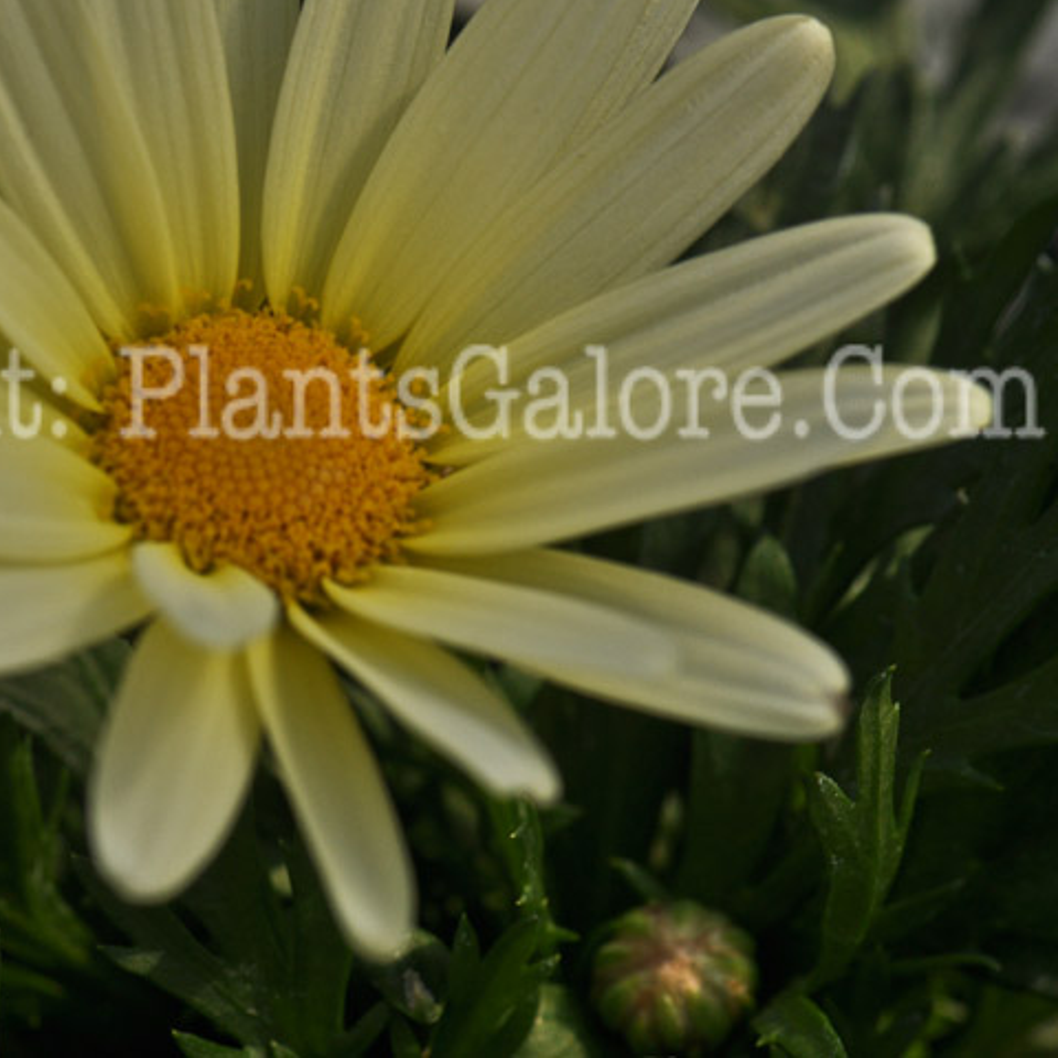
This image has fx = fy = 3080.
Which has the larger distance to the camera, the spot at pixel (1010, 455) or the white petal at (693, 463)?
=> The spot at pixel (1010, 455)
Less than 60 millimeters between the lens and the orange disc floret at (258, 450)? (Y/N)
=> N
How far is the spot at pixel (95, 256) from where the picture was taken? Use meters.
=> 0.141 meters
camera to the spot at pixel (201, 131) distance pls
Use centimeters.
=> 14.0 centimeters
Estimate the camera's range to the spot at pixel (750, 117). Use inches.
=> 5.3 inches
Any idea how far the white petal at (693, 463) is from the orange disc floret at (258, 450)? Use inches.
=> 0.9 inches
